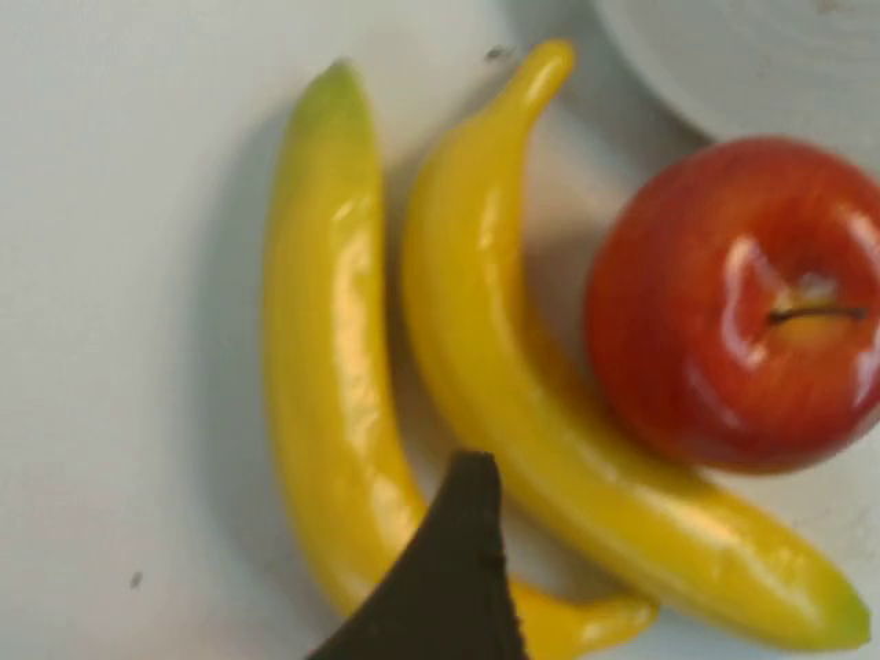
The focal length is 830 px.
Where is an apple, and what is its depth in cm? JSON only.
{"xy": [732, 308], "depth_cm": 17.9}
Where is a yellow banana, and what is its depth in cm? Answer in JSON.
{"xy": [689, 543], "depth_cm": 21.4}
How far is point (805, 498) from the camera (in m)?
0.252
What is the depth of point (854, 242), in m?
0.179
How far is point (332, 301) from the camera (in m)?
0.218
